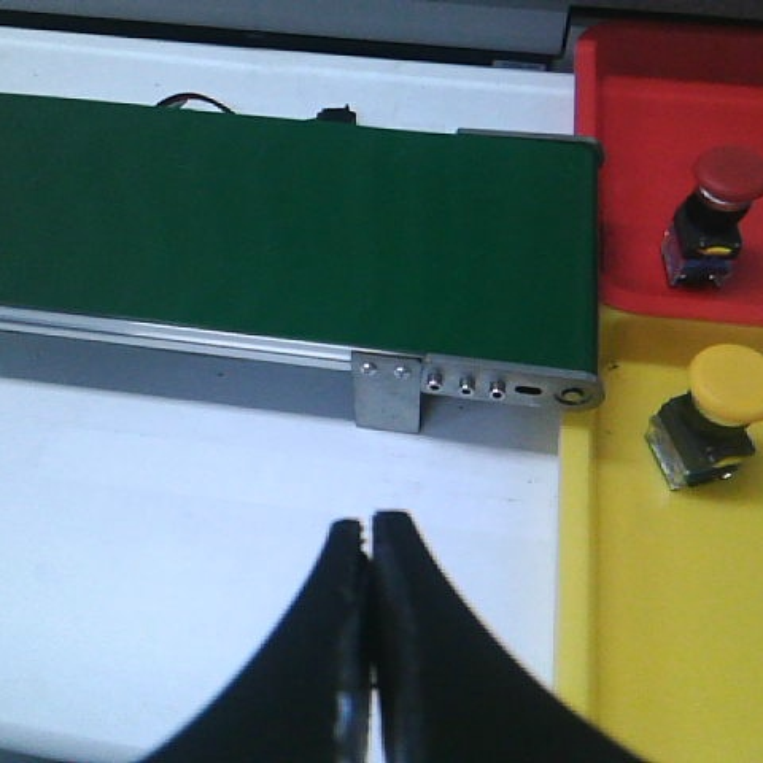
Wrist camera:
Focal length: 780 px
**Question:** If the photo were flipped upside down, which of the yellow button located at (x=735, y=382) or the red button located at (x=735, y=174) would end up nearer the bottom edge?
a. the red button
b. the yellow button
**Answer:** a

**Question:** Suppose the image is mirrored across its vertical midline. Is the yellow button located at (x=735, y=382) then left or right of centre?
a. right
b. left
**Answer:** b

